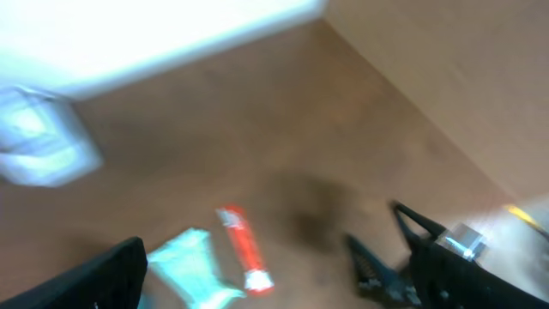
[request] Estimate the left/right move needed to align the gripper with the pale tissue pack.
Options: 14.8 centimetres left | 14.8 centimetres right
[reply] 14.8 centimetres left
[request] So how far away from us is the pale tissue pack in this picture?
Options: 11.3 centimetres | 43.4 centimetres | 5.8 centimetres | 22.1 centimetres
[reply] 43.4 centimetres
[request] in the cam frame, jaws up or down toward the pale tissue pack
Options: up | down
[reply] down
